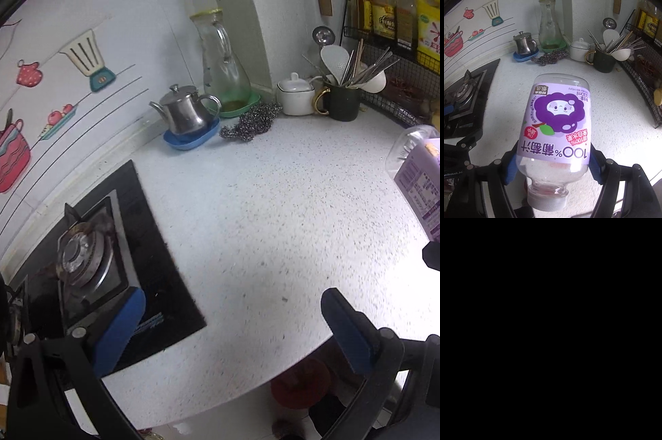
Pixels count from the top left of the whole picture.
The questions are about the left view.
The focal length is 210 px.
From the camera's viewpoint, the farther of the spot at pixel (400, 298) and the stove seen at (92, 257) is the stove seen at (92, 257).
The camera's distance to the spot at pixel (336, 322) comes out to 3.2 inches.
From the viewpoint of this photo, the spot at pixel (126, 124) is 17.5 inches away.
